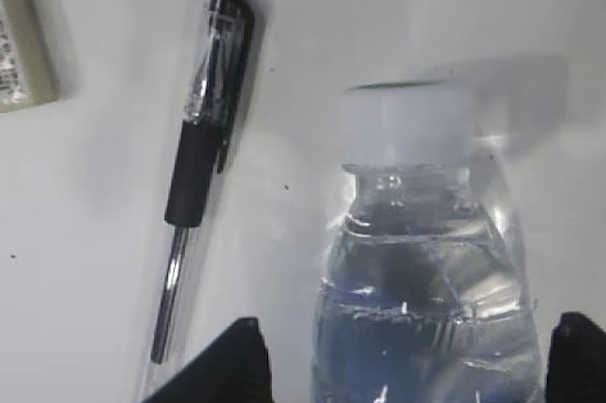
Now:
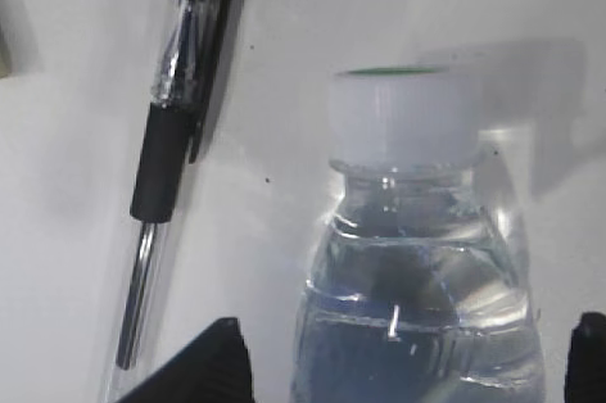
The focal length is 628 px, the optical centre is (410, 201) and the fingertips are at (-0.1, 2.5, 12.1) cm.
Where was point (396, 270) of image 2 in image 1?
[405, 265]
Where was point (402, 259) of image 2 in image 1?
[410, 255]
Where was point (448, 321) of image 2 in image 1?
[452, 311]
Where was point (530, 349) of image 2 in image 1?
[527, 338]
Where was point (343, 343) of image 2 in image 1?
[358, 333]
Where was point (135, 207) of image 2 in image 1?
[169, 212]
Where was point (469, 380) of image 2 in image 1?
[472, 365]
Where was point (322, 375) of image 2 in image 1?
[340, 363]
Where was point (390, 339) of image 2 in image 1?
[400, 328]
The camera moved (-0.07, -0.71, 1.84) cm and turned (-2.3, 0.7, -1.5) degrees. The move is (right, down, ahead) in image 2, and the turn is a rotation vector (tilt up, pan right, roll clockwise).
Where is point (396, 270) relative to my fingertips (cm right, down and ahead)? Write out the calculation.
Match in image 1: (405, 265)
Lens distortion: small
Corrected for the turn = (405, 265) rotated by (2.3, -0.7, 1.5) degrees = (396, 239)
Parallax in y = 239 − 270 = -31 px
Pixels from centre = 239 − 201 = 38 px
Depth = (focal length × move down − pixels from centre × move ahead) / parallax = (628 × (-0.71) − 38 × 1.84) / (-31) = (-445.88 − 69.92) / (-31) = -515.8 / (-31) = 16.6 cm
Right of the camera = (x − centre x) × depth / focal length = (396 − 410) × 16.6 / 628 = -0.4 cm
Down from the camera = (y − centre y) × depth / focal length = (270 − 201) × 16.6 / 628 = 1.8 cm
Offset = (right, down, depth) − fingertips = (-0.4, 1.8, 16.6) − (-0.1, 2.5, 12.1) = (-0.3, -0.7, 4.5) cm
Between the fingers? no
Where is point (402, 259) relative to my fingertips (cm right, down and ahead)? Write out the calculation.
Match in image 1: (410, 255)
Lens distortion: small
Corrected for the turn = (410, 255) rotated by (2.3, -0.7, 1.5) degrees = (401, 230)
Parallax in y = 230 − 259 = -29 px
Pixels from centre = 230 − 201 = 29 px
Depth = (focal length × move down − pixels from centre × move ahead) / parallax = (628 × (-0.71) − 29 × 1.84) / (-29) = (-445.88 − 53.36) / (-29) = -499.24 / (-29) = 17.2 cm
Right of the camera = (x − centre x) × depth / focal length = (402 − 410) × 17.2 / 628 = -0.2 cm
Down from the camera = (y − centre y) × depth / focal length = (259 − 201) × 17.2 / 628 = 1.6 cm
Offset = (right, down, depth) − fingertips = (-0.2, 1.6, 17.2) − (-0.1, 2.5, 12.1) = (-0.1, -0.9, 5.1) cm
Between the fingers? no
